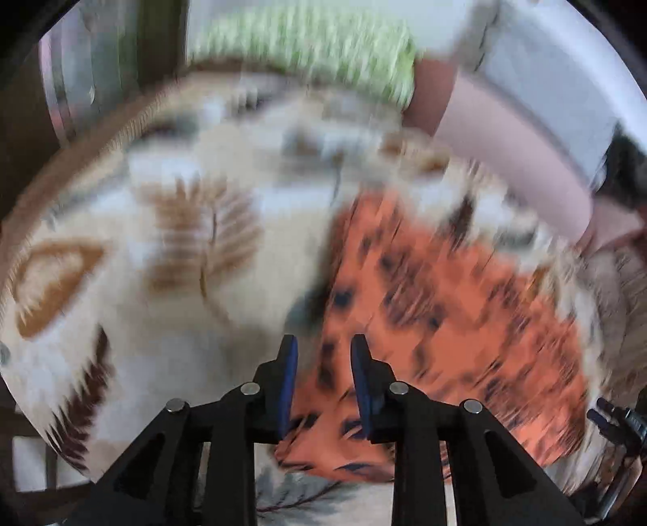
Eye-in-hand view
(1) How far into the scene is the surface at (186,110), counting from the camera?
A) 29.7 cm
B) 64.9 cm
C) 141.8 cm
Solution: A)
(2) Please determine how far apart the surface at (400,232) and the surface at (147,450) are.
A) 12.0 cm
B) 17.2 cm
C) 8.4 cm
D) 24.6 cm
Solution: D)
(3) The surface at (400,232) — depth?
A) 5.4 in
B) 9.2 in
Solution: B)
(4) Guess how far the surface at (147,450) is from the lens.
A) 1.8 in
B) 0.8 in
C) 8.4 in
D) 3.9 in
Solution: A)
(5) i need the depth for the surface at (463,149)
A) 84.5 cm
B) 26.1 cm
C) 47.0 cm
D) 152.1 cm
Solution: C)
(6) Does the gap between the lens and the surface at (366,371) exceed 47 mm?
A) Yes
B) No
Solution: A)
